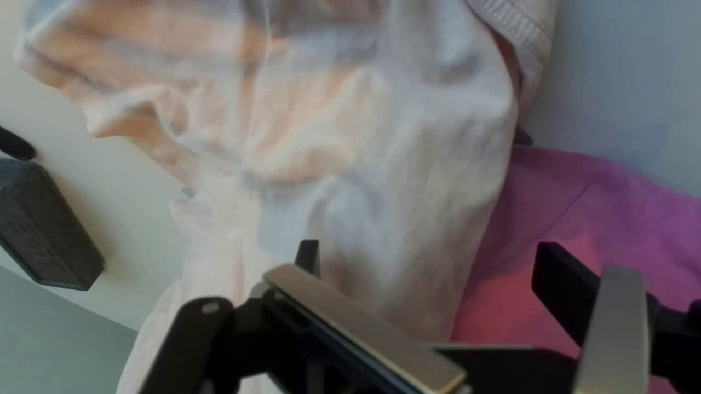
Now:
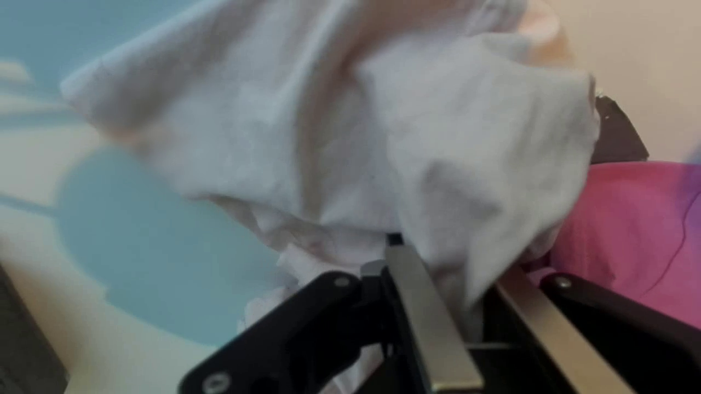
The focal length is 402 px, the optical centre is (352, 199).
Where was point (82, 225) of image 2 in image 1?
[88, 147]
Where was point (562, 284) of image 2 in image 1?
on the gripper
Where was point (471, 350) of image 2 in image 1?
on the gripper
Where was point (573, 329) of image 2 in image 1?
on the gripper
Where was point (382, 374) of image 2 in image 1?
on the gripper
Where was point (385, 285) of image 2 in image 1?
on the gripper
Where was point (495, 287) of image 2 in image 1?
on the gripper
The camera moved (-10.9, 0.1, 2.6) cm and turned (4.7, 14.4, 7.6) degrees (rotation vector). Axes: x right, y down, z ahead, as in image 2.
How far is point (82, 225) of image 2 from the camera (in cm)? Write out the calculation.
In image 1: (88, 147)
Lens distortion: small
With the camera's turn undone = (88, 147) rotated by (-4.7, -14.4, -7.6) degrees = (-92, 223)
Shift in x = -92 − 82 = -174 px
Pixels from centre = -92 − 352 = -444 px
Depth = (focal length × move right − pixels from centre × move ahead) ÷ shift = (402 × (-10.9) − (-444) × 2.6) ÷ (-174) = (-4381.8 − (-1154.4)) ÷ (-174) = -3227.4 ÷ (-174) = 18.5 cm
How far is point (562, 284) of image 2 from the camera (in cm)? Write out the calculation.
In image 1: it moves with the camera, so can't triangulate
Depth by eye ≈ 12.0 cm
